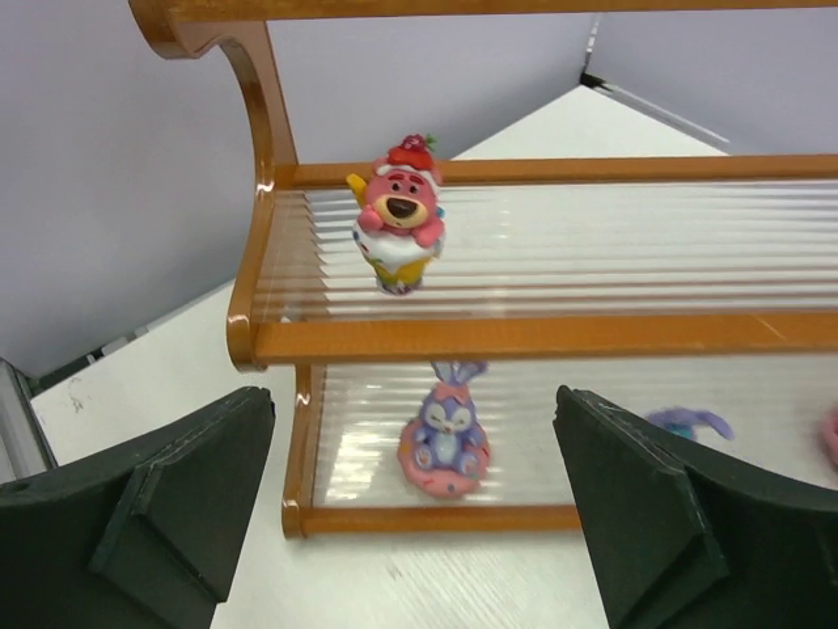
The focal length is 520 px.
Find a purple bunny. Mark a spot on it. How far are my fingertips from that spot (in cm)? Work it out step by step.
Where the fingertips would meet: pixel (406, 378), depth ≈ 14.9 cm
Purple bunny: pixel (449, 426), depth ≈ 32.9 cm
Forward = object depth - fingertip depth = 32.9 - 14.9 = 18.0 cm
Right of the fingertips ≈ 2.4 cm
Down from the fingertips ≈ 5.4 cm
Straight-line distance = sqrt(forward^2 + right^2 + down^2) = sqrt(18.0^2 + 2.4^2 + 5.4^2) = 18.9 cm
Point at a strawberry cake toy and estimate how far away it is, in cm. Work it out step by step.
Location: (400, 228)
Edges: (357, 219), (442, 211)
Size in pixels = sqrt((442 - 357)^2 + (219 - 211)^2) = 85 px
Real size ≈ 3.7 cm
Distance from the camera = focal length * real size / size in pixels = 520 * 3.7 / 85 = 22.6 cm
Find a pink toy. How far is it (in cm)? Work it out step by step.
Location: (402, 189)
Edges: (397, 235), (424, 139)
Size in pixels = sqrt((424 - 397)^2 + (235 - 139)^2) = 100 px
Real size ≈ 4.0 cm
Distance from the camera = focal length * real size / size in pixels = 520 * 4.0 / 100 = 20.8 cm
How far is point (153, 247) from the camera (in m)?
0.450
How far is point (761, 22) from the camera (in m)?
0.525
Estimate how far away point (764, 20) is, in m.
0.523
